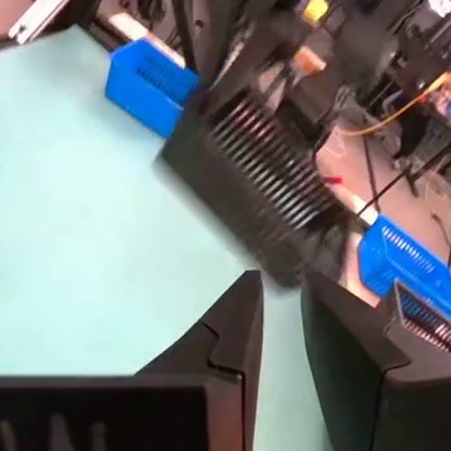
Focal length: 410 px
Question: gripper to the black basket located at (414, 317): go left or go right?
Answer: The black basket located at (414, 317) is positioned to the gripper's right.

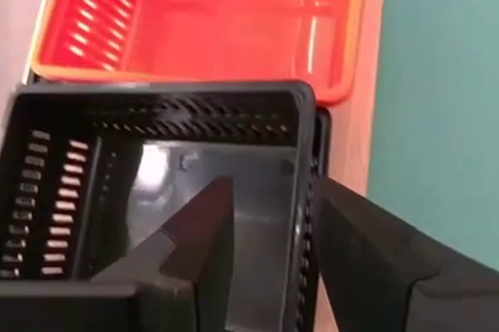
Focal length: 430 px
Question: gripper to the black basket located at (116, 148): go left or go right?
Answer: The black basket located at (116, 148) is positioned to the gripper's left.

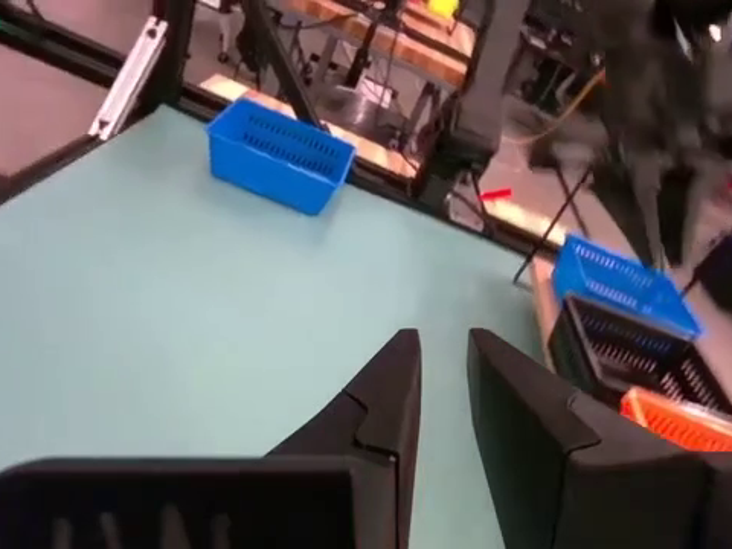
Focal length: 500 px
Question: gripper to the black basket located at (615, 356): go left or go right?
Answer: The black basket located at (615, 356) is positioned to the gripper's right.

